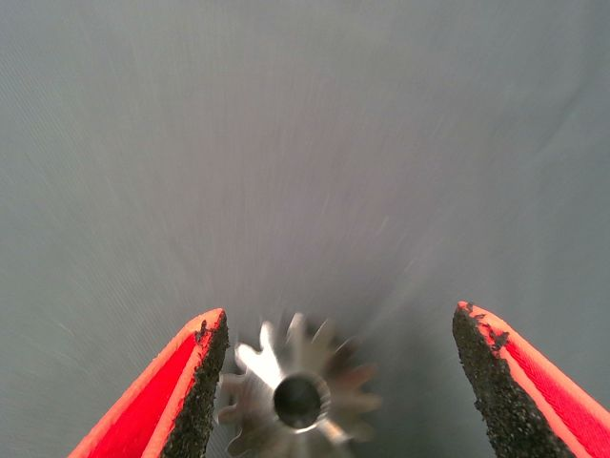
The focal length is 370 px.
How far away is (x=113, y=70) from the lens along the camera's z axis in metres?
0.152

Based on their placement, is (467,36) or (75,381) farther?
(467,36)

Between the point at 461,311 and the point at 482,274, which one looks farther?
the point at 482,274

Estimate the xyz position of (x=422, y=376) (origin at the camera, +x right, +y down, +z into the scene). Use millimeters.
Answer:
(47, 63, 152)

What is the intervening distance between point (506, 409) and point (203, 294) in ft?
0.357

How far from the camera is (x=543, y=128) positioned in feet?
0.589

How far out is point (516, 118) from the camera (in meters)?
0.179

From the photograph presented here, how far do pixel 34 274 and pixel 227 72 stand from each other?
4.40 inches

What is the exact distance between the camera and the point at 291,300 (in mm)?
148

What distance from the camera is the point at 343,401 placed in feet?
0.393

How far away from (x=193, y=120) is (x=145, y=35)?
4.4cm

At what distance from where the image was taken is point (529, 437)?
0.064 meters

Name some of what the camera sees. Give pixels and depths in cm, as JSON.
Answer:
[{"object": "larger gear", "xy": [298, 397], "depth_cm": 11.6}]

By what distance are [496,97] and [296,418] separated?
0.555 ft

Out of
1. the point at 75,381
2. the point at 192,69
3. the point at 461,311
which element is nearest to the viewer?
the point at 461,311

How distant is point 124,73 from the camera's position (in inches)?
6.02

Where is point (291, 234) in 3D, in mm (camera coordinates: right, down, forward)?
(-8, 4, 152)

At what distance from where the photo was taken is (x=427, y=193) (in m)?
0.164
